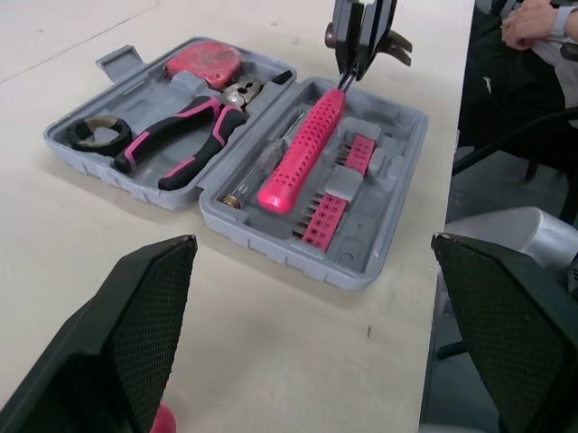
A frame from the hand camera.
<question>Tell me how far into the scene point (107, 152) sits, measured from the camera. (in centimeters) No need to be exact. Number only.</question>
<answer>25</answer>
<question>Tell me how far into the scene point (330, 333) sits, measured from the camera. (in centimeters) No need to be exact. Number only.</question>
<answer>20</answer>
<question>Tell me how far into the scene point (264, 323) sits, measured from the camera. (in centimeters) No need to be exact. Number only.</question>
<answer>20</answer>
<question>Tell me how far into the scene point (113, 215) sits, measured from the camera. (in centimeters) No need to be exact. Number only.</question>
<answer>23</answer>
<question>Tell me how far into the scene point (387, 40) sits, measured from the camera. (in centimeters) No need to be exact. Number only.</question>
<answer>25</answer>
